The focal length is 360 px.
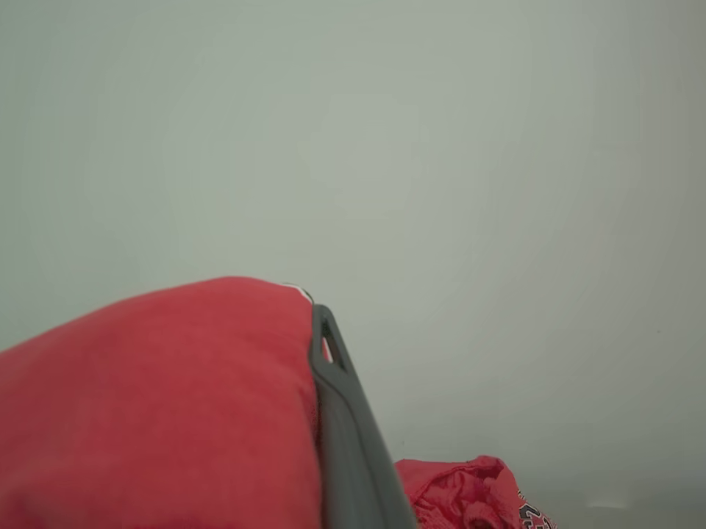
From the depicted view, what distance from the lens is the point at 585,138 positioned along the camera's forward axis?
1.933 feet

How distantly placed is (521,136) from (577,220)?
16.0cm

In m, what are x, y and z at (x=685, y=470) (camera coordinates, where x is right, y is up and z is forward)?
(0.610, -0.376, 0.660)

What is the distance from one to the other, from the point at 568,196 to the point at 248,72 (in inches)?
21.35

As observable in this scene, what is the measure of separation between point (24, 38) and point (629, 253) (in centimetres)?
109.3

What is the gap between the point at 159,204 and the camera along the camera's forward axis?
612 mm

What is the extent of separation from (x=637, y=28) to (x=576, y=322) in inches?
17.59

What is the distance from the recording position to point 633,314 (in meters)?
0.623

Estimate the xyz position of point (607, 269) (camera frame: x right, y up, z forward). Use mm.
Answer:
(405, -8, 614)

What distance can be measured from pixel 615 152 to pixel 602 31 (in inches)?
6.91

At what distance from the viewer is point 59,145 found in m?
0.600

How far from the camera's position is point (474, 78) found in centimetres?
58.1

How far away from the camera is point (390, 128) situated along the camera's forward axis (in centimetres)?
59.4

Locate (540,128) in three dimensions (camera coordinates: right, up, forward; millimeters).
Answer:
(282, 206, 588)

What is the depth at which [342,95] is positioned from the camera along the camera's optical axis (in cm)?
58.8

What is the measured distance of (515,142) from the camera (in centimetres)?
59.2

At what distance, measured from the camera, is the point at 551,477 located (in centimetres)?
66.6

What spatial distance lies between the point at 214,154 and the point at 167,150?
0.086 metres
